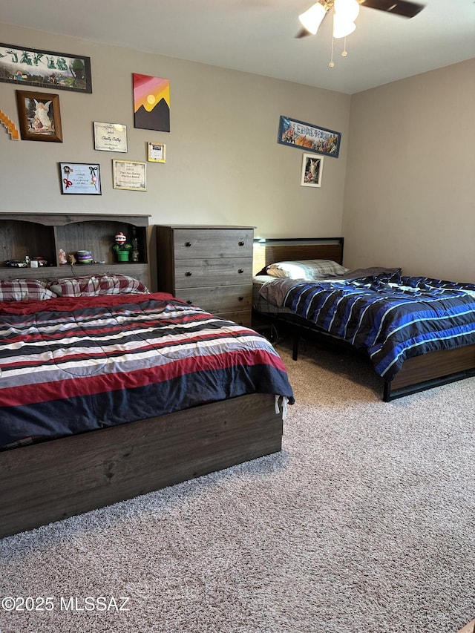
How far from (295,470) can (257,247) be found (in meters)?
2.91

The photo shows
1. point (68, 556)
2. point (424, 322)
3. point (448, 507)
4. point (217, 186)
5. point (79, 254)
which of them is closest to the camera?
point (68, 556)

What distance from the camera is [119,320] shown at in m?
2.60

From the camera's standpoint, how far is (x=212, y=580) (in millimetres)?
1563

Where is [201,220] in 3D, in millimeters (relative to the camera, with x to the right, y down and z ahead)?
(-367, -977, 4355)

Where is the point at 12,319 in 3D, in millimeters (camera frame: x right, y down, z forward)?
(-1349, 18, 2557)

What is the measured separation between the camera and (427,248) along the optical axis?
4375mm

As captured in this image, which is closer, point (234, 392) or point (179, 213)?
point (234, 392)

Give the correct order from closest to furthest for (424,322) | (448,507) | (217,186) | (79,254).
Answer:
(448,507)
(424,322)
(79,254)
(217,186)

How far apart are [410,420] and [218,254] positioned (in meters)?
2.14

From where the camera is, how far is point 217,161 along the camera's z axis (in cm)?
431

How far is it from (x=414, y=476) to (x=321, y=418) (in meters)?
0.74

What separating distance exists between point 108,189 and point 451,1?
2.91 meters

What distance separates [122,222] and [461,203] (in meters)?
3.17

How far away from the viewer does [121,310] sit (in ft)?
9.38

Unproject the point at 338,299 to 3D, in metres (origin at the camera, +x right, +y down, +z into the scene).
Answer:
(0.82, -0.14, 3.44)

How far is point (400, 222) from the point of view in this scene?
462 cm

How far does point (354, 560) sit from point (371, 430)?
3.67 ft

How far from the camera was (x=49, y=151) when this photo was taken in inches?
139

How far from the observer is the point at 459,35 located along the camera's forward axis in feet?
11.0

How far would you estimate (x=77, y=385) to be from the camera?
177 centimetres

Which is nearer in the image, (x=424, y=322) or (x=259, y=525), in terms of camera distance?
(x=259, y=525)

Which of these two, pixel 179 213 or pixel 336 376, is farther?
pixel 179 213
